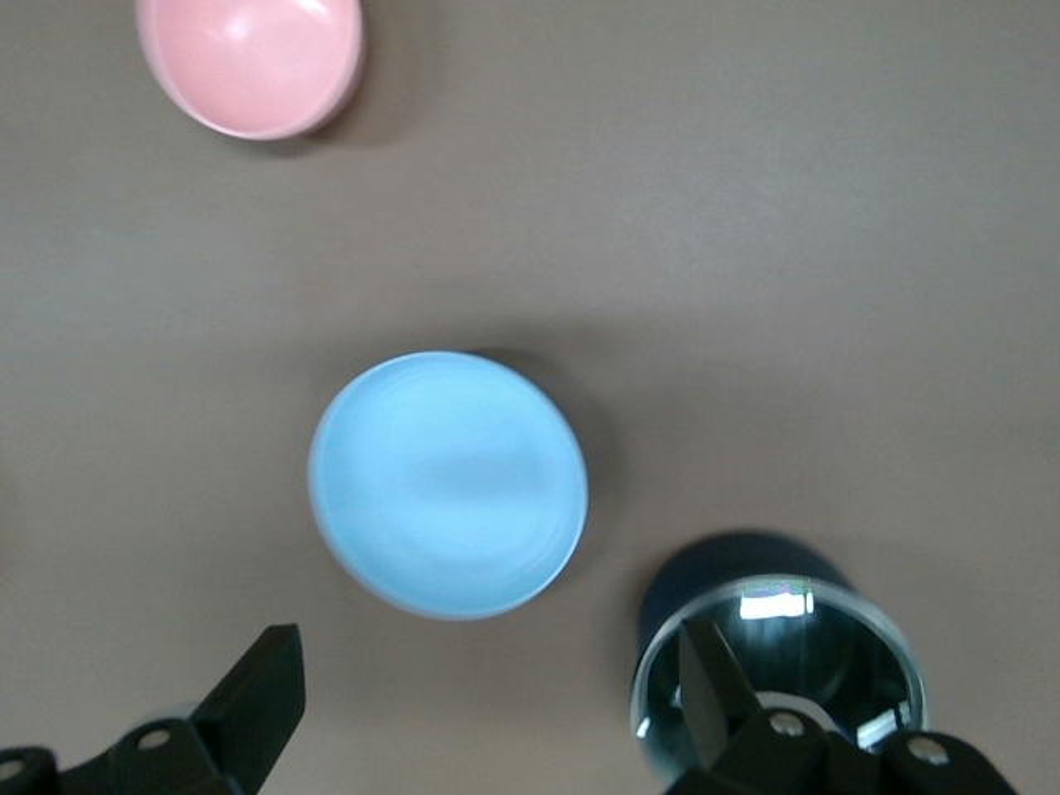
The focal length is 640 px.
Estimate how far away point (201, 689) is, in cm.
54.2
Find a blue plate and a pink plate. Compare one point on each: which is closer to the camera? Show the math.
Blue plate: pixel (451, 484), depth ≈ 47.6 cm
Pink plate: pixel (262, 70), depth ≈ 43.3 cm
Depths: 43.3 < 47.6
Closer to the camera: pink plate
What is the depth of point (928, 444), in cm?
42.7
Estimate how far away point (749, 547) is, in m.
0.444
